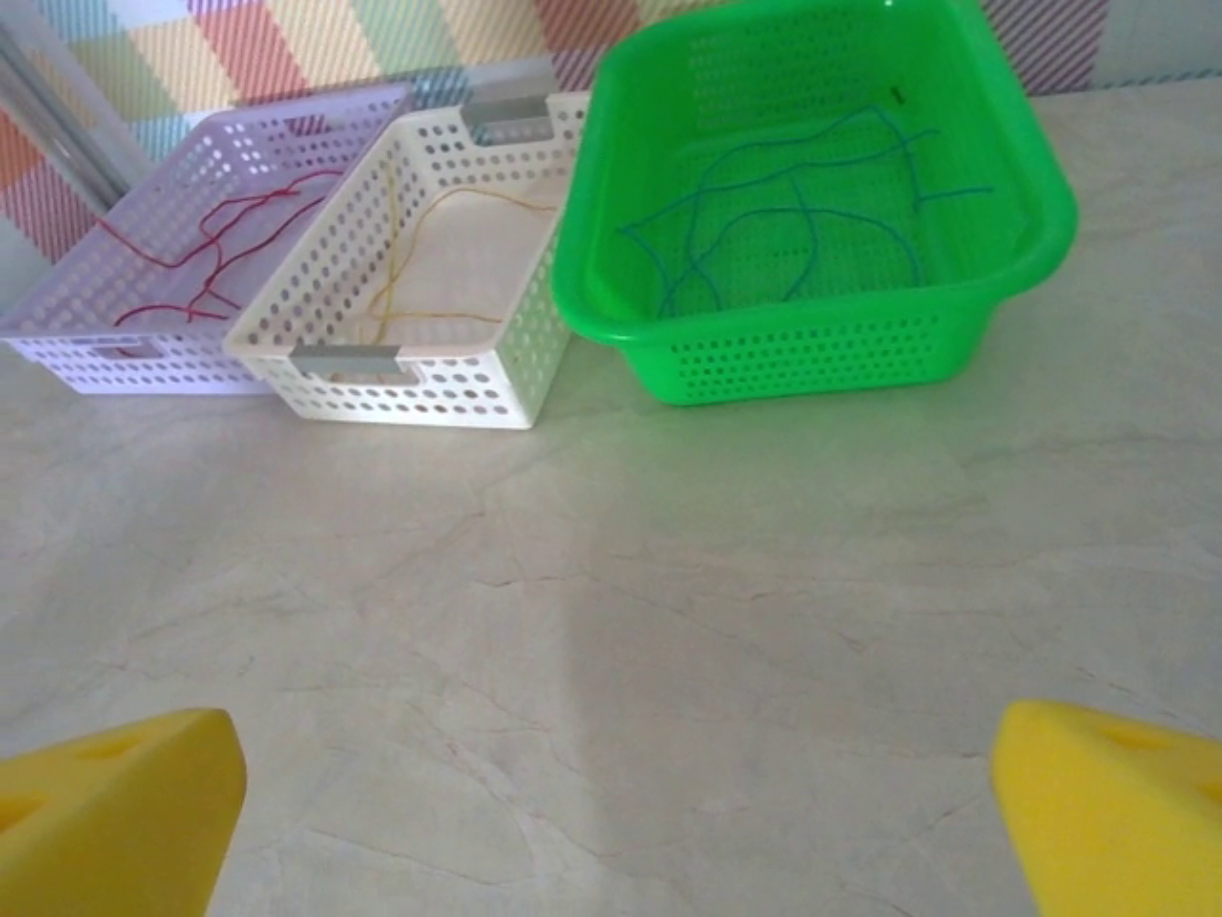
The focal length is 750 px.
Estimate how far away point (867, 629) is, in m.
0.35
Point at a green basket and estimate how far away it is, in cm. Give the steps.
Location: (821, 344)
Opposite edges: (563, 217), (1062, 172)
Span in the image = √((1062 − 563)² + (217 − 172)²) = 501 px
Real span ≈ 26.6 cm
Depth = focal length × real span / span in the image = 750 × 26.6 / 501 = 39.8 cm
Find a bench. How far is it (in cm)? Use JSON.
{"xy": [669, 633], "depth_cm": 37.7}
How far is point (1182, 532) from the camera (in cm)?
34.4
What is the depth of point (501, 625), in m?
0.40
